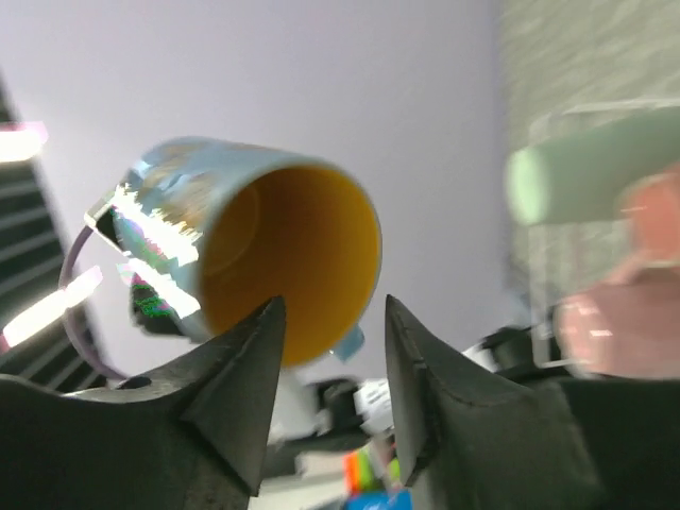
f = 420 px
- Which has the larger distance to the camera, the spot at pixel (529, 356) or the spot at pixel (430, 140)?
- the spot at pixel (430, 140)
- camera to the spot at pixel (28, 90) distance pls
- approx. 72.3 cm
- Estimate how far from the lens the spot at pixel (487, 135) is.
- approx. 77.6 cm
- Which is farther away in this picture, the spot at pixel (61, 207) or the spot at pixel (383, 395)?
- the spot at pixel (61, 207)
- does the spot at pixel (513, 233) sit further than 50 cm away from the lens
Reply YES or NO.
- YES
- Compute the norm of the vector from the spot at pixel (383, 395) to the spot at pixel (430, 140).
- approx. 46.2 cm
